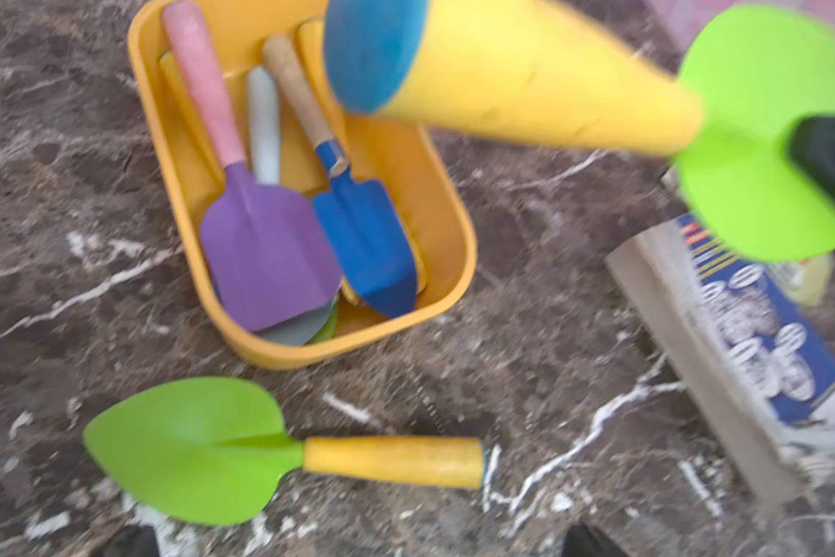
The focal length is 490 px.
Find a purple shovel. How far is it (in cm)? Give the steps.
Position in the image: (275, 267)
Opposite edges: (164, 28), (296, 315)
Span in the image = sqrt((296 - 164)^2 + (315 - 28)^2) = 316 px
Real span: about 18.7 cm
Depth = focal length * real span / span in the image = 490 * 18.7 / 316 = 29.0 cm
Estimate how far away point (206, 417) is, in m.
0.272
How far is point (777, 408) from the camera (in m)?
0.342
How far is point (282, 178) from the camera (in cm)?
34.9
